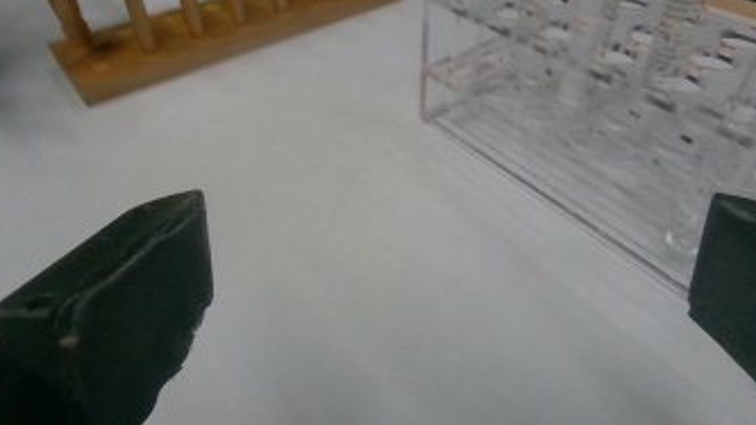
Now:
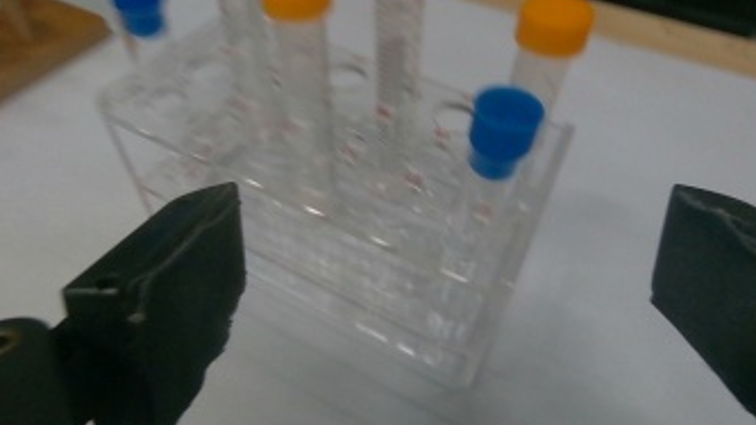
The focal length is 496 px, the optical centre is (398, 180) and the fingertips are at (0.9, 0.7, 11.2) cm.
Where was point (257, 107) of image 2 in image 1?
[546, 10]
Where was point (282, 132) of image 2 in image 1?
[568, 25]
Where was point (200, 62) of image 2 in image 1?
out of view
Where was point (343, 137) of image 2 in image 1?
[622, 36]
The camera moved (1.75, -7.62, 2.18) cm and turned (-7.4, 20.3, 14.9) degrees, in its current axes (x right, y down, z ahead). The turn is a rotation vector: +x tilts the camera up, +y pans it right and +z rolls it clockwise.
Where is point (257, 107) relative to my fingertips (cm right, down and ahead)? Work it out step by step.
In image 1: (546, 10)
Lens distortion: small
With the camera's turn undone = (546, 10) rotated by (7.4, -20.3, -14.9) degrees = (313, -71)
Shift in y = -71 − 107 = -178 px
Pixels from centre = -71 − 180 = -251 px
Depth = (focal length × move down − pixels from centre × move ahead) / shift = (496 × (-7.62) − (-251) × 2.18) / (-178) = (-3779.52 − (-547.18)) / (-178) = -3232.34 / (-178) = 18.2 cm
Right of the camera = (x − centre x) × depth / focal length = (257 − 398) × 18.2 / 496 = -5.2 cm
Down from the camera = (y − centre y) × depth / focal length = (107 − 180) × 18.2 / 496 = -2.7 cm
From the fingertips = (right, down, depth) − fingertips = (-5.2, -2.7, 18.2) − (0.9, 0.7, 11.2) = (-6.1, -3.4, 7.0) cm
Between the fingers? no
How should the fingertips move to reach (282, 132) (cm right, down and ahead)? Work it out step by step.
In image 1: (568, 25)
Lens distortion: small
With the camera's turn undone = (568, 25) rotated by (7.4, -20.3, -14.9) degrees = (338, -57)
Shift in y = -57 − 132 = -189 px
Pixels from centre = -57 − 180 = -237 px
Depth = (focal length × move down − pixels from centre × move ahead) / shift = (496 × (-7.62) − (-237) × 2.18) / (-189) = (-3779.52 − (-516.66)) / (-189) = -3262.86 / (-189) = 17.3 cm
Right of the camera = (x − centre x) × depth / focal length = (282 − 398) × 17.3 / 496 = -4.0 cm
Down from the camera = (y − centre y) × depth / focal length = (132 − 180) × 17.3 / 496 = -1.7 cm
From the fingertips = (right, down, depth) − fingertips = (-4.0, -1.7, 17.3) − (0.9, 0.7, 11.2) = (-4.9, -2.4, 6.1) cm
Between the fingers? no
